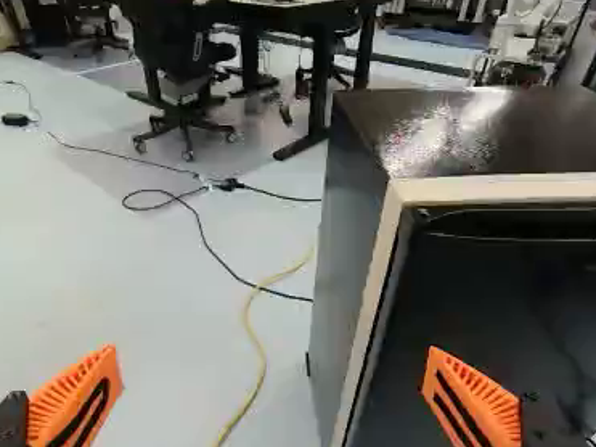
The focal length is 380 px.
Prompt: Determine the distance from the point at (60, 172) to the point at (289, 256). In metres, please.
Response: The point at (289, 256) lies at a distance from the point at (60, 172) of about 1.53 meters.

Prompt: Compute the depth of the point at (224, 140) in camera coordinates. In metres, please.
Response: The point at (224, 140) appears at a camera distance of 2.72 meters.

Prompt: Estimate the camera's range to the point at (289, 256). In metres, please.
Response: The estimated depth of the point at (289, 256) from the camera is 1.63 meters.

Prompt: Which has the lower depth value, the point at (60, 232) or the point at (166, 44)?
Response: Looking at the point at (60, 232) and the point at (166, 44), what sits nearer the lens is the point at (60, 232).

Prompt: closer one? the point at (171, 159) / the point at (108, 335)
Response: In the comparison between the point at (171, 159) and the point at (108, 335), the closer to the camera is the point at (108, 335).

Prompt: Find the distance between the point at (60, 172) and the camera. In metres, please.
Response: The range from the camera to the point at (60, 172) is 2.20 meters.

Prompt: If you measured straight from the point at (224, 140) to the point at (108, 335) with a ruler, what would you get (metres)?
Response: Measured point to point, the point at (224, 140) and the point at (108, 335) are 1.78 meters apart.

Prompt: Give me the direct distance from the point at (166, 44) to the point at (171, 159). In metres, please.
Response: The distance of the point at (166, 44) from the point at (171, 159) is about 0.63 meters.

